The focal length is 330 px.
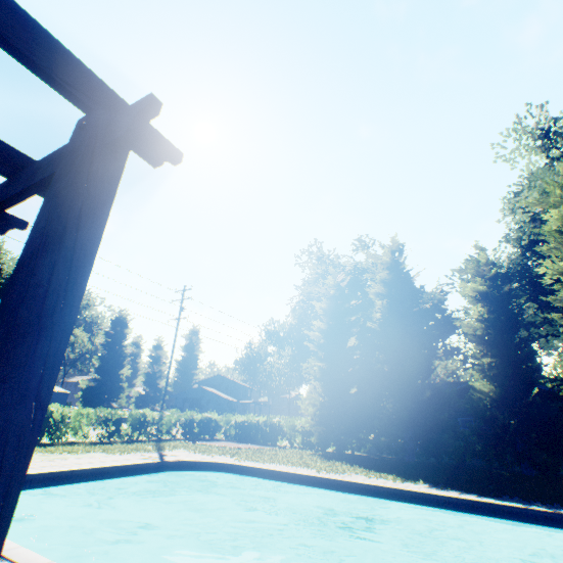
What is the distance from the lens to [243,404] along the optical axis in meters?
76.7

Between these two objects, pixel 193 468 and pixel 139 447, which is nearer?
pixel 193 468

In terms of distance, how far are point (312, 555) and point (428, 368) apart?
1164cm

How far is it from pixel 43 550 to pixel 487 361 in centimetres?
2026

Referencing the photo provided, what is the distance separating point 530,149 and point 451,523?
28418 mm

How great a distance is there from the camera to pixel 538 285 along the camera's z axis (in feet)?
82.4

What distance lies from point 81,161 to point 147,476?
15.2m

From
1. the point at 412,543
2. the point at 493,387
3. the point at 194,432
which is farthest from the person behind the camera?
the point at 194,432

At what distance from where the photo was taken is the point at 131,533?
40.3 feet

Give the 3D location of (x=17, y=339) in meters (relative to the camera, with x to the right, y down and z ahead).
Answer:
(-0.74, 0.16, 0.93)

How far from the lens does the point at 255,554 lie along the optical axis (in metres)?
12.6

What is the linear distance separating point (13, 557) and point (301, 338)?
37535mm

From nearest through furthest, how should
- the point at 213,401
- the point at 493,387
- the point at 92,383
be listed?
1. the point at 493,387
2. the point at 92,383
3. the point at 213,401

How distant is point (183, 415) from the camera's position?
24992mm

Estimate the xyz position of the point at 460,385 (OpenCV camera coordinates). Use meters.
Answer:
(13.93, 8.07, 25.81)

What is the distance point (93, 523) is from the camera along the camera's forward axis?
11191 millimetres

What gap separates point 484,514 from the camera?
9.85 meters

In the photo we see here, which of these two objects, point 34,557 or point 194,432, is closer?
point 34,557

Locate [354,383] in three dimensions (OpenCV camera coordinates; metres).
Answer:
(4.50, 6.30, 20.52)

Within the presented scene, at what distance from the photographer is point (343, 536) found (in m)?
11.4

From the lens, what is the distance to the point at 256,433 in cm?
2566

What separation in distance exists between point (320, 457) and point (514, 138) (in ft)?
94.1

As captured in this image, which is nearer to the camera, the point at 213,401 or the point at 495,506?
the point at 495,506
